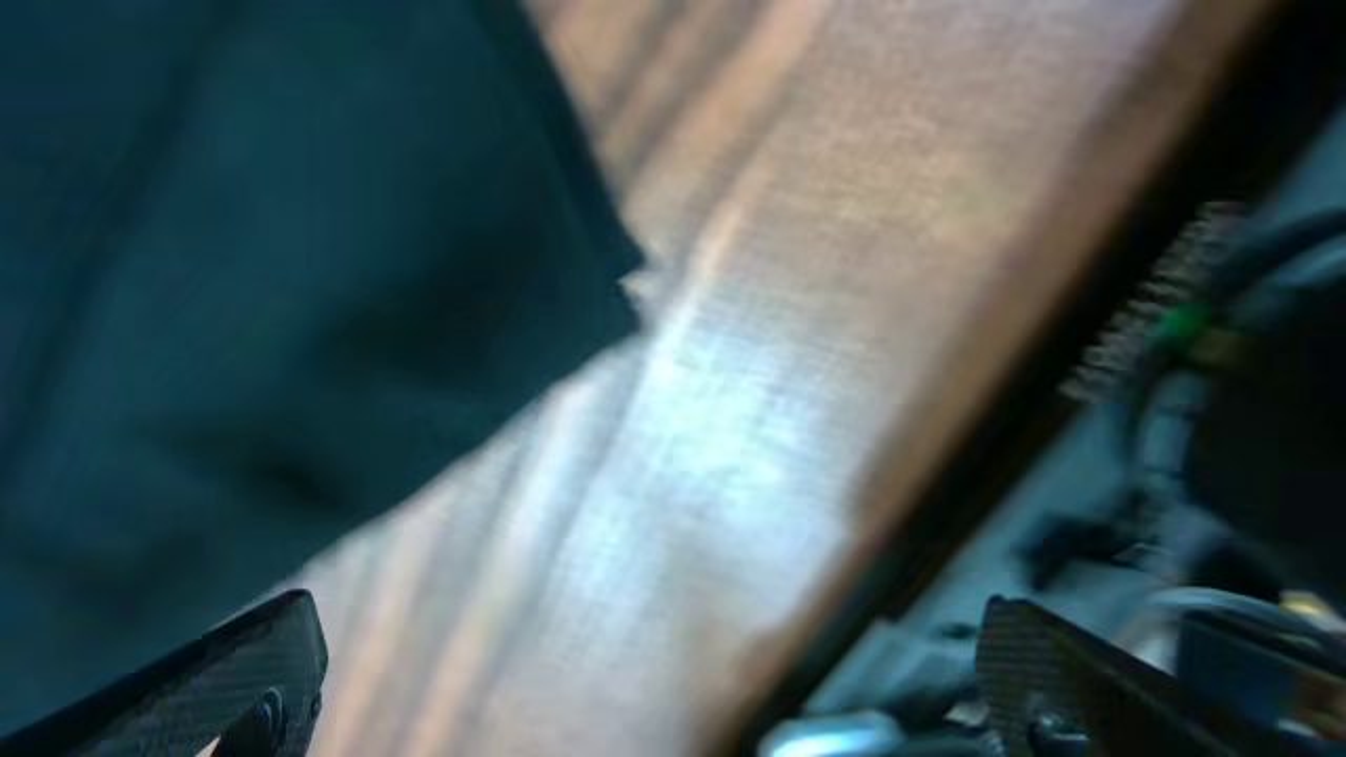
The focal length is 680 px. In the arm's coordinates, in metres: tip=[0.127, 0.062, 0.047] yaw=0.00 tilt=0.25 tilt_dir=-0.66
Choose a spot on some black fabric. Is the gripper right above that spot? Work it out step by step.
Black fabric: at (320, 251)
Going straight down, the gripper lands at: (609, 381)
Error right in the picture ~ -0.049 m
Error up in the picture ~ 0.034 m
Picture right, in the arm's axes = (cos(yaw), sin(yaw)) = (cos(0.00), sin(0.00)) = (1.000, 0.000)
Picture up, in the arm's axes = (-sin(yaw), cos(yaw)) = (0.000, 1.000)
Move = error right * picture right + error up * picture up = -0.049 * (1.000, 0.000) + 0.034 * (0.000, 1.000) = (-0.049, 0.034) m
Target = tip + move = (0.127, 0.062) + (-0.049, 0.034) = (0.078, 0.096) m
Distance to move = sqrt((-0.049)**2 + 0.034**2) = 0.060 m
Lined up (within 0.02 m)? 0.060 >= 0.02, so no
